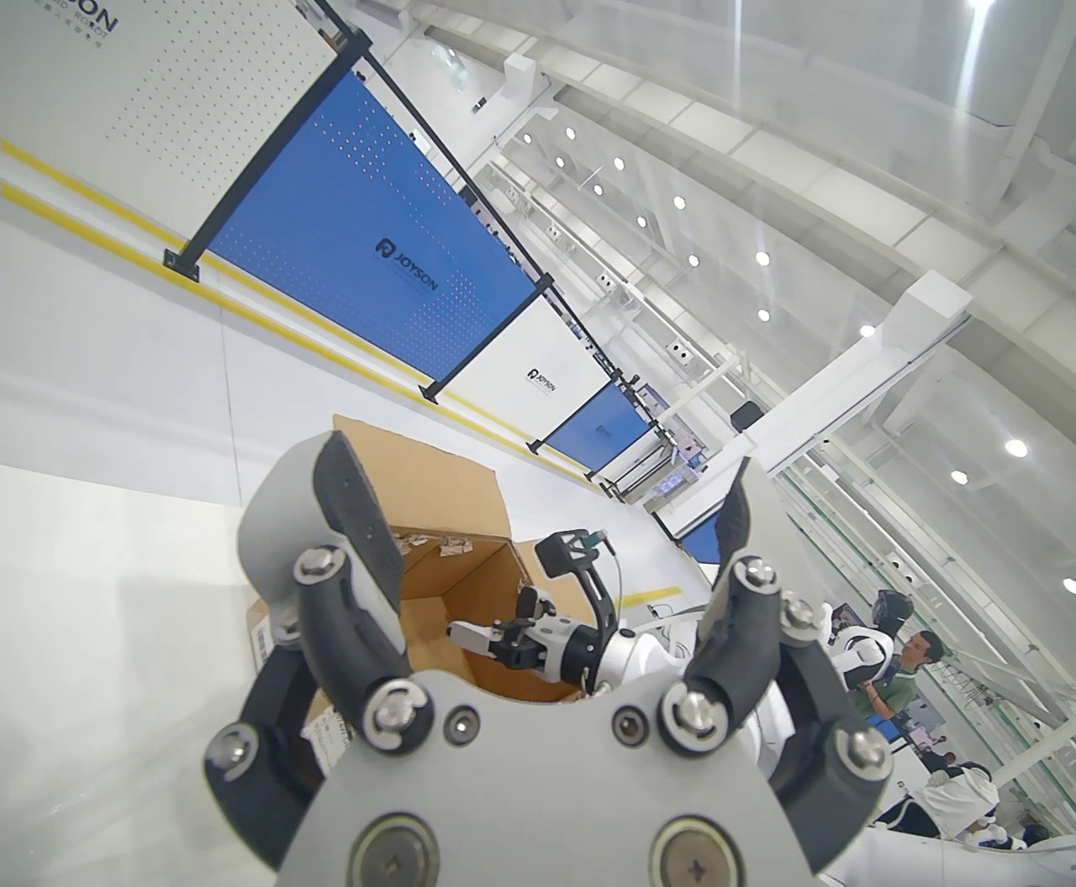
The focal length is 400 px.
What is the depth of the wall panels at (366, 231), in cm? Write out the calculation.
Physical size ~ 141.0 cm
Edge pixels: (276, 159), (493, 332)
Apparent size = sqrt((493 - 276)**2 + (332 - 159)**2) = 278 px
Distance from the camera = focal length * physical size / apparent size = 400 * 141.0 / 278 = 202.9 cm
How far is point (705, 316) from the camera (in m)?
8.631
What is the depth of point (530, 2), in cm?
750.5
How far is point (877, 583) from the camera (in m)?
7.334
